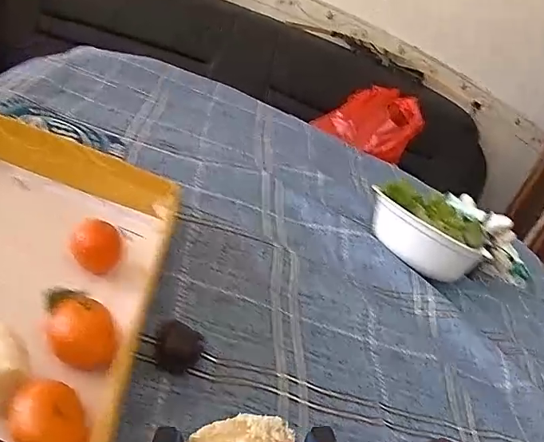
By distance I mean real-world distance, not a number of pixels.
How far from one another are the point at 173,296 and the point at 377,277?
0.748ft

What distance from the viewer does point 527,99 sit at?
1855 mm

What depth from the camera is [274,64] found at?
1.579 metres

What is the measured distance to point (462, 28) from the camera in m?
1.742

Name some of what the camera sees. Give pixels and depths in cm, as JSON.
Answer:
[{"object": "yellow-walled tray", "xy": [55, 146], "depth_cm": 35.3}, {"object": "blue plaid cloth", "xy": [328, 271], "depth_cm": 42.1}]

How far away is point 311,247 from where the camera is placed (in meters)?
0.469

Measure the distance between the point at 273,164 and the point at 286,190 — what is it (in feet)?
0.334

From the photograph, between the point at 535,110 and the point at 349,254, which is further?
the point at 535,110

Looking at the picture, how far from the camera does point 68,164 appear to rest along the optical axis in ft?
1.175

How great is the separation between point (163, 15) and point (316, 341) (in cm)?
144.1

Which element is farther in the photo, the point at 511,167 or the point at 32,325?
the point at 511,167

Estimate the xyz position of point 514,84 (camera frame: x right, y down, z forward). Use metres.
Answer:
(1.008, -0.611, 1.829)

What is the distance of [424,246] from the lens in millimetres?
480

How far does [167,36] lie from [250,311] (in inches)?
54.61

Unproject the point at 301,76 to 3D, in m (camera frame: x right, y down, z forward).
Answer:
(0.100, -0.489, 1.599)

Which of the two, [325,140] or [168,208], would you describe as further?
[325,140]

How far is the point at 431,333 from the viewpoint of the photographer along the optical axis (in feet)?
1.417

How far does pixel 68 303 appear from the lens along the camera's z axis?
0.753ft
